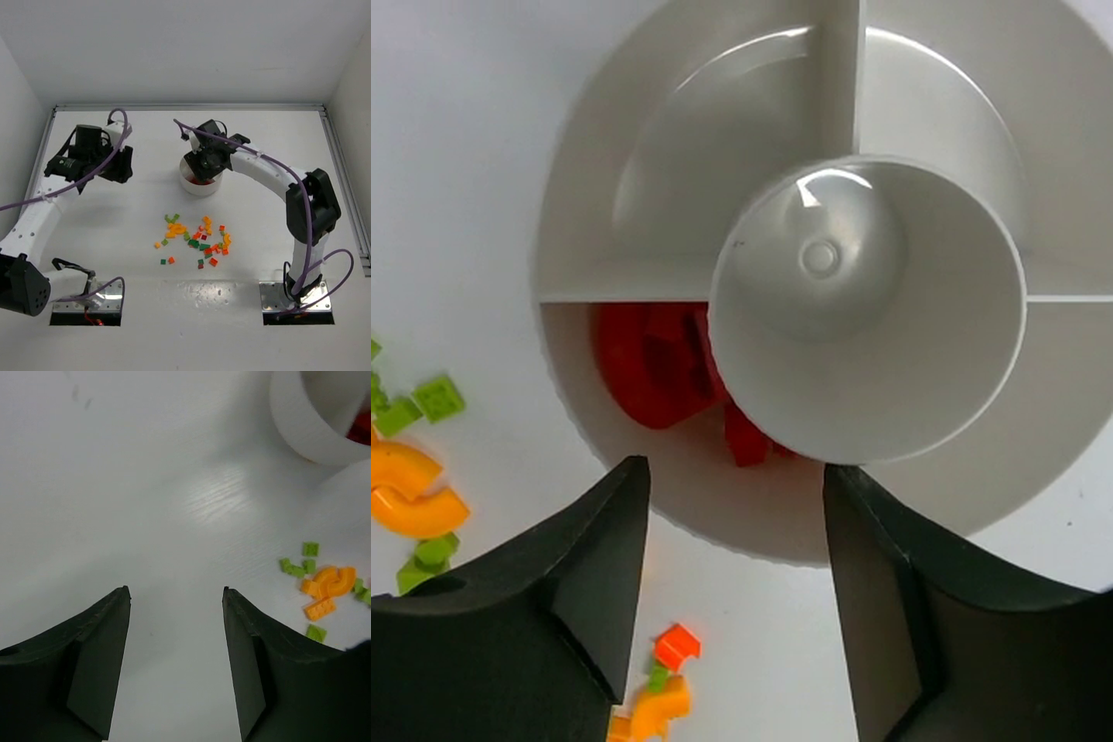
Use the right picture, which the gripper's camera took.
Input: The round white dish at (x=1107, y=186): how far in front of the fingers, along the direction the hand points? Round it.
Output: ~5 cm
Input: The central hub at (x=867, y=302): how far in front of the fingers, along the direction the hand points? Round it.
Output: ~7 cm
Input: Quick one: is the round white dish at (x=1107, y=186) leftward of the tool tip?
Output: no
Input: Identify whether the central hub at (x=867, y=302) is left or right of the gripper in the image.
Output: right
